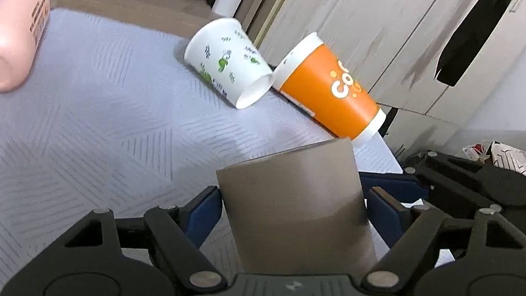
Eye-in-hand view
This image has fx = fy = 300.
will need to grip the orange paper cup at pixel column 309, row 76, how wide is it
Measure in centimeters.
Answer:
6.7
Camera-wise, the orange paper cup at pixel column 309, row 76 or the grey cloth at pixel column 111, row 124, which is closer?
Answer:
grey cloth
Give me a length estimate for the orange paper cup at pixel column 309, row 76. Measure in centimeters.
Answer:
13.7
